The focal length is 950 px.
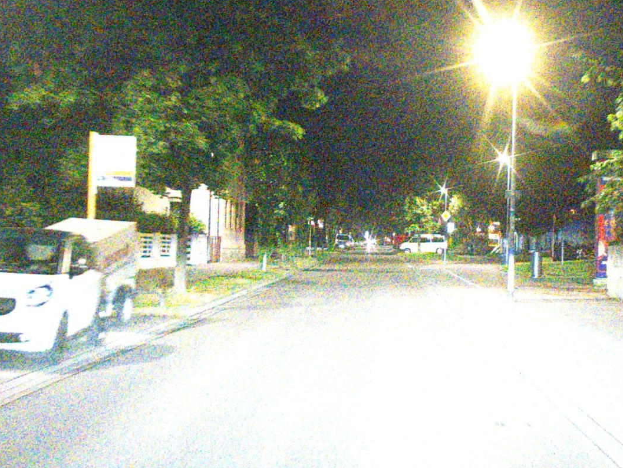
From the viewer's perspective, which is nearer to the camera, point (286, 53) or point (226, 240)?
point (286, 53)

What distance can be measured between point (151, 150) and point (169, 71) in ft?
9.12

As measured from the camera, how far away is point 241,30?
2215 centimetres

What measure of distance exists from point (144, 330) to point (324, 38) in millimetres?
9902

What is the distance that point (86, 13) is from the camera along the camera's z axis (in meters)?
20.9

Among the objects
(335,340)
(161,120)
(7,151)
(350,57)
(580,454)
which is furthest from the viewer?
(7,151)

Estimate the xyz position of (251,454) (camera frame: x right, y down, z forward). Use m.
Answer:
(-0.43, 1.54, 7.06)

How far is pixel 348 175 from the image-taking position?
71.3 meters

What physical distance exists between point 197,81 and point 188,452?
17.0 metres

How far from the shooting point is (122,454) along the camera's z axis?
7038mm

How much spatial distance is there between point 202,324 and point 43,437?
10.2m

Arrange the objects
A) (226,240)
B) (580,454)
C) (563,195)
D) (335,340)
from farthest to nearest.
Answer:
(563,195) > (226,240) > (335,340) > (580,454)

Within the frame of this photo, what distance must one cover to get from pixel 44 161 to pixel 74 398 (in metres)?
17.4

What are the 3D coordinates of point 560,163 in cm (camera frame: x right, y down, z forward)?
(1914, -520, 7173)

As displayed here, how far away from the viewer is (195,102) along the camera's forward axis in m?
21.2

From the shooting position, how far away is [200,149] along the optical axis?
19816 millimetres

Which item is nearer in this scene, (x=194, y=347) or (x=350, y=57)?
(x=194, y=347)

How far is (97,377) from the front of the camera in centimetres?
1086

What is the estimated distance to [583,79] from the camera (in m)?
21.1

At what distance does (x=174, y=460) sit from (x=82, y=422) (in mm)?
1701

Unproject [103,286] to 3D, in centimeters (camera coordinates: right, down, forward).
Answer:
(-285, 69, 1344)

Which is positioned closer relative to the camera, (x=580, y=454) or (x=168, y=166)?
(x=580, y=454)

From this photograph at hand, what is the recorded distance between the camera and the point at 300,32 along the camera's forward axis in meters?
21.9
